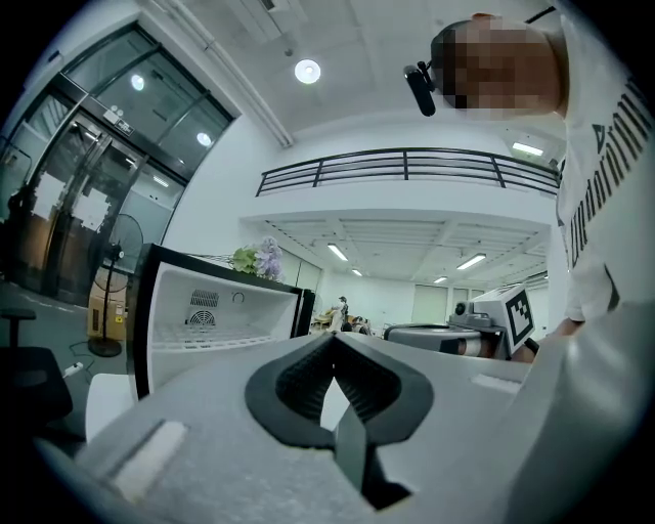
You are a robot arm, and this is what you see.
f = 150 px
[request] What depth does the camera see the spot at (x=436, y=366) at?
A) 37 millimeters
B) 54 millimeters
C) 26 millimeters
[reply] B)
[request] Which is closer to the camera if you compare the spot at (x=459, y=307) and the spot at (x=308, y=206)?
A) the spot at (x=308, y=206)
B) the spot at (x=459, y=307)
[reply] B)
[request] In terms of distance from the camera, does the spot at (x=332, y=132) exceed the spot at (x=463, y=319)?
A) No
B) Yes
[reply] B)
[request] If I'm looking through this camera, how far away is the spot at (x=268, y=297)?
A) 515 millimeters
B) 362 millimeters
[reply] A)
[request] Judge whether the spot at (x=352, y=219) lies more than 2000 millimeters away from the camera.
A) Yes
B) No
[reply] A)
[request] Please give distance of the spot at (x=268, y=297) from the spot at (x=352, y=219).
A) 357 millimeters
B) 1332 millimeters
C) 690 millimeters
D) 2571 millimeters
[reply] D)
